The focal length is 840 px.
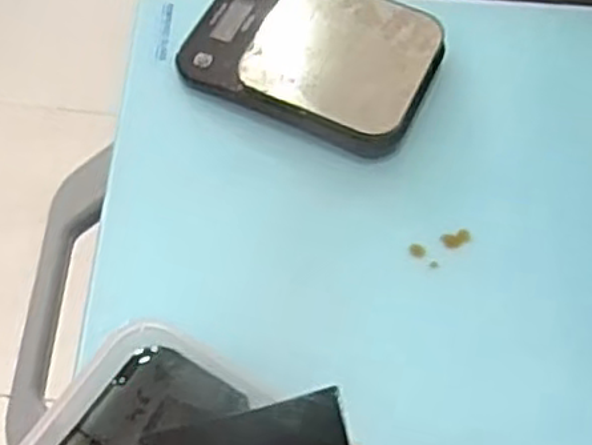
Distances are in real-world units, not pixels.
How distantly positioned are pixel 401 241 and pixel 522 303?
0.311 feet

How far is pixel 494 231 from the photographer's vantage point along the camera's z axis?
24.24 inches

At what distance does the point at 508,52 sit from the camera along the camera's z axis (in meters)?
0.69

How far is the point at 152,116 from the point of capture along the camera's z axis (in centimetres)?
64.5

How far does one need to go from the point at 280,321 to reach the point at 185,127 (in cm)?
17.4

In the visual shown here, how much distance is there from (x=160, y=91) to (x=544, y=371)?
13.91 inches

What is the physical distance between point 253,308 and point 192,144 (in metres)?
0.14

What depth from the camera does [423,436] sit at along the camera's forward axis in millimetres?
547

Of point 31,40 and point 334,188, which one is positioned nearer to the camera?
point 334,188

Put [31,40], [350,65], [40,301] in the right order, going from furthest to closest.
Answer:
[31,40], [350,65], [40,301]

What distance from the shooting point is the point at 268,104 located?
0.65 metres

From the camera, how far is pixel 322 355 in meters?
0.56

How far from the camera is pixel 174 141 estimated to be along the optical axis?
0.64m

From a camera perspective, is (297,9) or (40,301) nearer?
(40,301)

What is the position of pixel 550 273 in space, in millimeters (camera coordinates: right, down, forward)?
(182, 37, 602)

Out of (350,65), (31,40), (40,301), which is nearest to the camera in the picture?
(40,301)

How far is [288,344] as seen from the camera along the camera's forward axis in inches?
22.23

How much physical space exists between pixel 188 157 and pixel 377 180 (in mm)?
144

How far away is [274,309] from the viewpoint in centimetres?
58.0

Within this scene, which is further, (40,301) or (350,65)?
(350,65)

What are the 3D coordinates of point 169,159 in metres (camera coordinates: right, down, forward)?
(-0.096, -0.048, 0.632)

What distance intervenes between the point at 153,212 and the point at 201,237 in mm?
41

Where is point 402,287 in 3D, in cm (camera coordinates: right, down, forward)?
(7.5, 4.6, 59.6)
